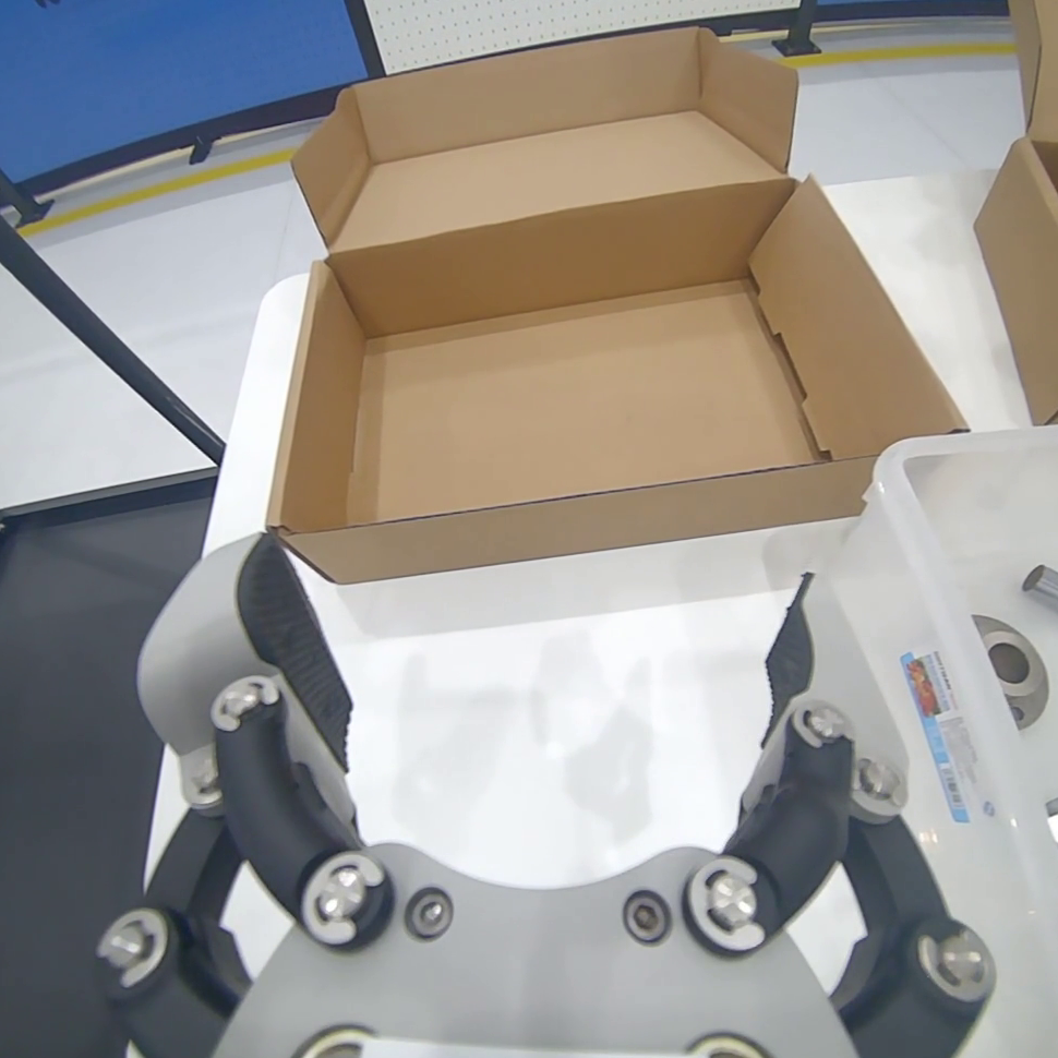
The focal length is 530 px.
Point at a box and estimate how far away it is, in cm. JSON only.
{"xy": [581, 320], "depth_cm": 36.9}
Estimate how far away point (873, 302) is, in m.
0.27
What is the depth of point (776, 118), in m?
0.33
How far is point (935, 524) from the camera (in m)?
0.23
